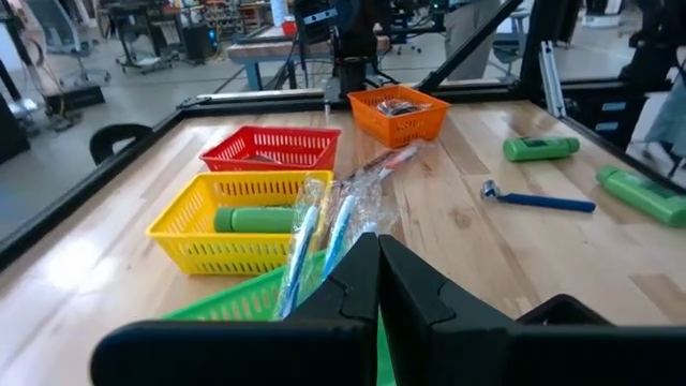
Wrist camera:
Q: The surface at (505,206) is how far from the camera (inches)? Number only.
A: 16.2
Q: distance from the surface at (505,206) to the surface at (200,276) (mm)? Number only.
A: 348
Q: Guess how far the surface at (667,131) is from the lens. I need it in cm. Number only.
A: 229.8
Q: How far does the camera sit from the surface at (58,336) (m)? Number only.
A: 0.295
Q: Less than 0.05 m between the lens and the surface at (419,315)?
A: No.
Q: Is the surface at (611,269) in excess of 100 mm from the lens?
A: Yes.
